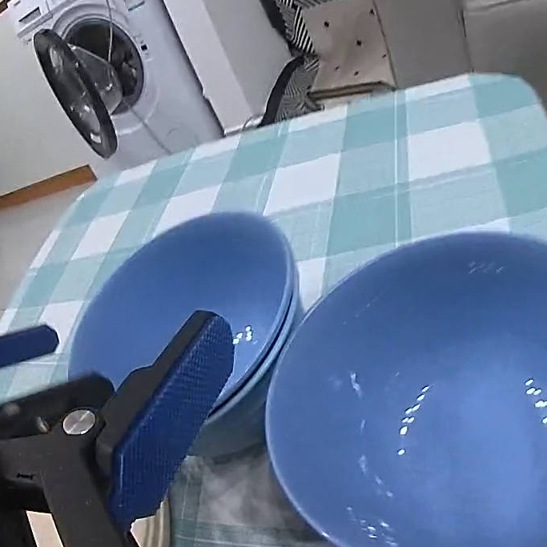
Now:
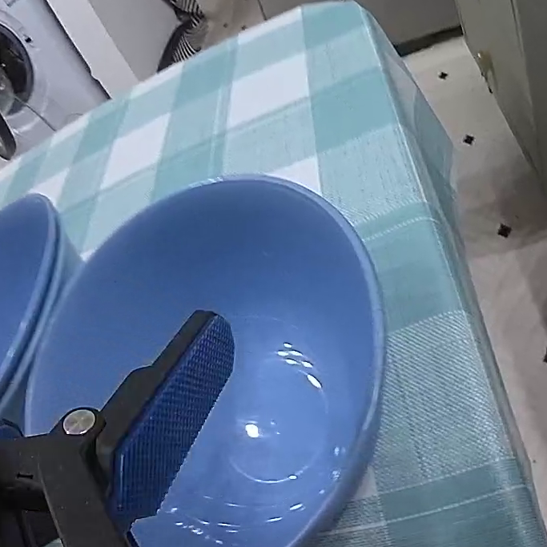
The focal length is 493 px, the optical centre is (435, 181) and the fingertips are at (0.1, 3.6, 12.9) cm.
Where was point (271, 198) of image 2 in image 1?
[538, 257]
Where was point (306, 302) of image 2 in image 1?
out of view
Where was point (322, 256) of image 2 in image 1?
out of view
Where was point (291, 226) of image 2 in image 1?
out of view
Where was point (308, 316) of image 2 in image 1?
out of view
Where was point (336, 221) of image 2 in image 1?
out of view
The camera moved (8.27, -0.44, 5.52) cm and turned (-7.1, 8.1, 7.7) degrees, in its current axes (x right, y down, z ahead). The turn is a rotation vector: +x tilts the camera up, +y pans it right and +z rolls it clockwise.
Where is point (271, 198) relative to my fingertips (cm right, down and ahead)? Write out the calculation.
Same point in image 1: (538, 257)
Lens distortion: small
Corrected for the turn = (538, 257) rotated by (7.1, -8.1, -7.7) degrees = (471, 185)
Shift in x = 471 - 271 = 200 px
Pixels from centre = 471 - 435 = 36 px
Depth = (focal length · move right - pixels from centre · move ahead) / shift = (493 · 8.27 - 36 · 5.52) / 200 = (4077.11 - 198.72) / 200 = 3878.39 / 200 = 19.4 cm
Right of the camera ≈ -6.7 cm
Down from the camera ≈ 0.7 cm
From the fingertips = (right, down, depth) - fingertips = (-6.7, 0.7, 19.4) - (0.1, 3.6, 12.9) = (-6.8, -2.9, 6.5) cm
Between the fingers? no
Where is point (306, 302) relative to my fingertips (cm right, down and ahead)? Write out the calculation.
Same point in image 1: out of view, so can't triangulate
Depth by eye ≈ 19.7 cm
Right of the camera ≈ -5.4 cm
Down from the camera ≈ 5.1 cm
From the fingertips = (right, down, depth) - fingertips = (-5.4, 5.1, 19.7) - (0.1, 3.6, 12.9) = (-5.5, 1.5, 6.8) cm
Between the fingers? no
